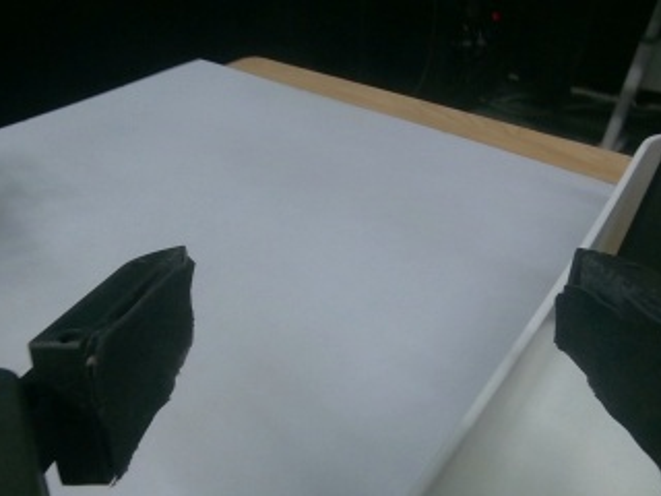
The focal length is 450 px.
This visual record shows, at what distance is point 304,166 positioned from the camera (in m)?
0.409

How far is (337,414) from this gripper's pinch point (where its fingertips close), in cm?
13.6

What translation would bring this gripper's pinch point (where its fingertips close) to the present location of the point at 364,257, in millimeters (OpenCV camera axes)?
(15, 0, 199)

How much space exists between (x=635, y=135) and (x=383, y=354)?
186.7 cm

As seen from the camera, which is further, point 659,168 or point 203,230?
point 203,230

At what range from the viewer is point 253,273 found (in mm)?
305

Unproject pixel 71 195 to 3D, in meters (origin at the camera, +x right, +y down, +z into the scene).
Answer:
(-0.226, -0.046, 0.389)

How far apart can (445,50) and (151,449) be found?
5.414 ft

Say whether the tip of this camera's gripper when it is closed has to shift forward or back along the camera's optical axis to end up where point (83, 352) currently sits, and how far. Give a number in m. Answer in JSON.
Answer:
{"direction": "back", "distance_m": 0.052}

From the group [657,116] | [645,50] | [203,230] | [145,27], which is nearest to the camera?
[203,230]

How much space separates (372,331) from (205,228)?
0.520 feet

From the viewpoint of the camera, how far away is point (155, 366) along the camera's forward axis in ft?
0.256

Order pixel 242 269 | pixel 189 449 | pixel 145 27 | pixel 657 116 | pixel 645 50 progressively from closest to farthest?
pixel 189 449 → pixel 242 269 → pixel 145 27 → pixel 645 50 → pixel 657 116

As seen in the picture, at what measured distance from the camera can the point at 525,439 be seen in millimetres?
210

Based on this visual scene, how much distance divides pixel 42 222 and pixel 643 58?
1643mm

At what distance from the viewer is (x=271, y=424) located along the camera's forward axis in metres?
0.222

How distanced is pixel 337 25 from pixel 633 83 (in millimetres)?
958

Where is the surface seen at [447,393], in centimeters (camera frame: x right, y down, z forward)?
(6.0, 7.5, 23.1)

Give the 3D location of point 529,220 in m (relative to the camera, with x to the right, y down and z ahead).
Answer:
(0.149, -0.021, 0.336)

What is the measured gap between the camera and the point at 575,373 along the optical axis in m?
0.235

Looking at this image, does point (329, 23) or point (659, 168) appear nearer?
point (659, 168)

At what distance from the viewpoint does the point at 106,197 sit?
383mm

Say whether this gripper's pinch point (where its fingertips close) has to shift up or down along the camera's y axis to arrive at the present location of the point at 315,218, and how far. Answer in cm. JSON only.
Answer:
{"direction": "up", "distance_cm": 3.0}

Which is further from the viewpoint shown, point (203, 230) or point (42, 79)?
point (42, 79)

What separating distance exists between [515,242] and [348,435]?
0.601 feet

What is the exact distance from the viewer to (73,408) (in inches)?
2.48

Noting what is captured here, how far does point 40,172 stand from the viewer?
1.378 ft
